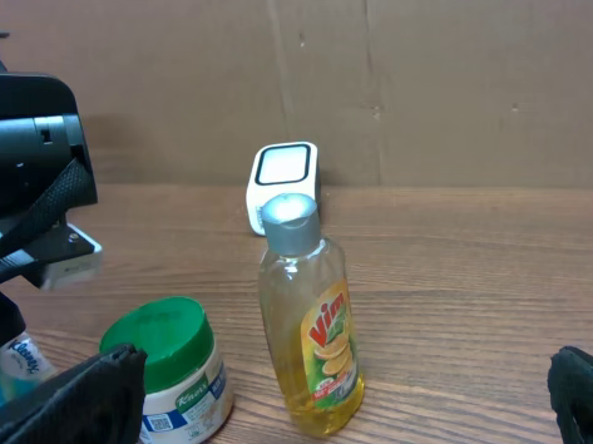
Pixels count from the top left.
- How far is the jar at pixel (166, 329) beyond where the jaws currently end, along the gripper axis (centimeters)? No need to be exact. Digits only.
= 13
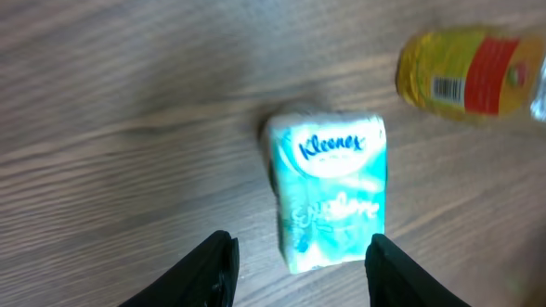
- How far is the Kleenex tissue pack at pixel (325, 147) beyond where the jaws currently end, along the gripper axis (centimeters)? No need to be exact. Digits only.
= 4
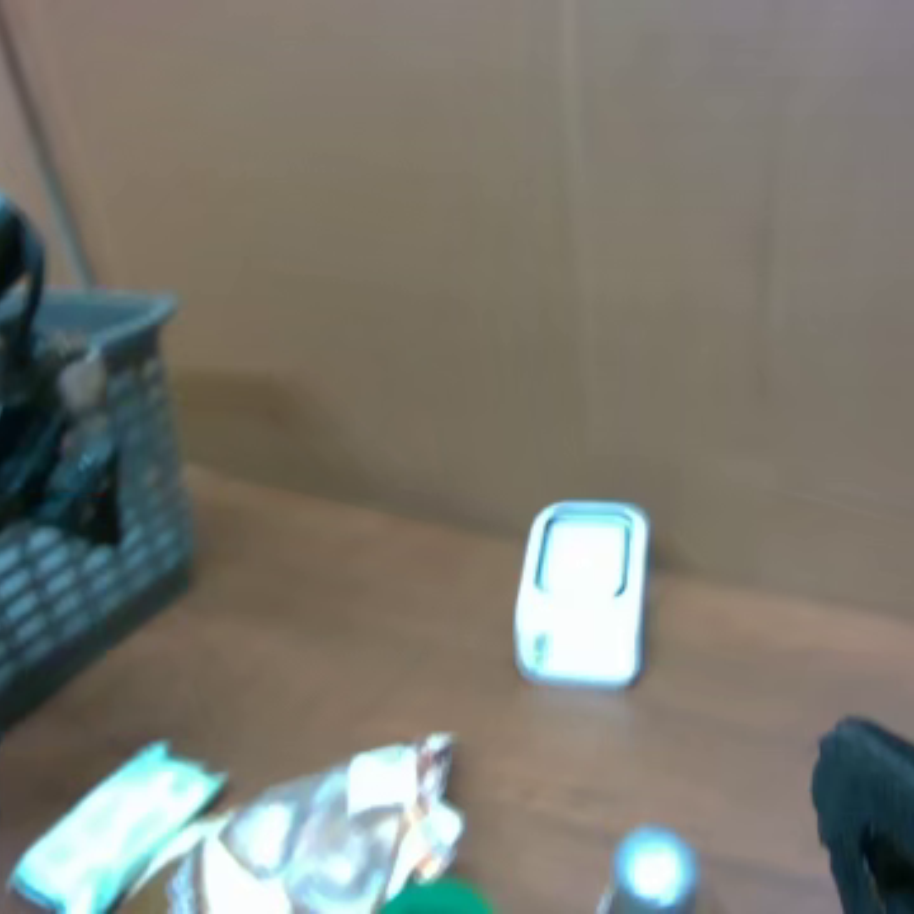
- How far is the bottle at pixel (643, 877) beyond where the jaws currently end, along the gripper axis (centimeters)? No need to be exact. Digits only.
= 14
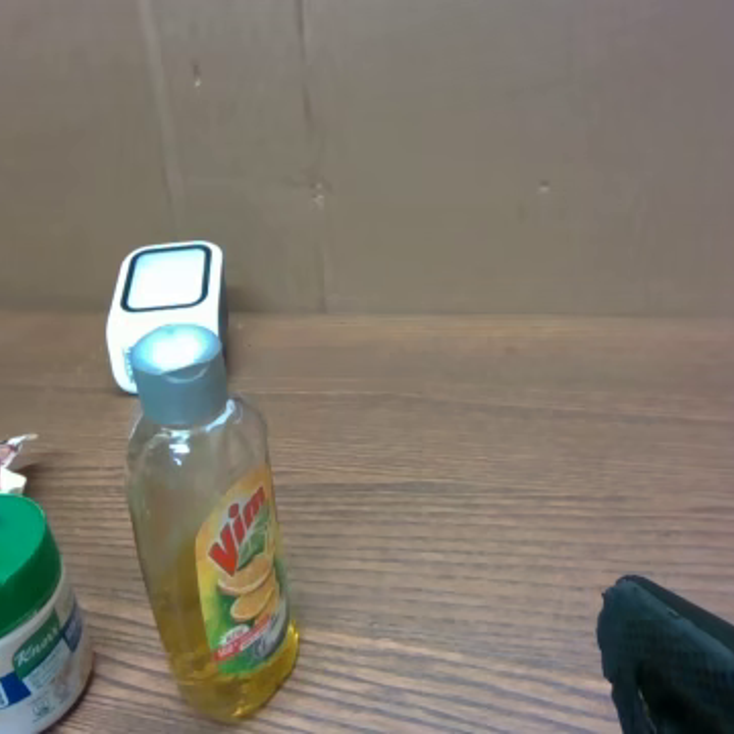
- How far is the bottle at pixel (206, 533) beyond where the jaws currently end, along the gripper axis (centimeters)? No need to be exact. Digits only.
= 11
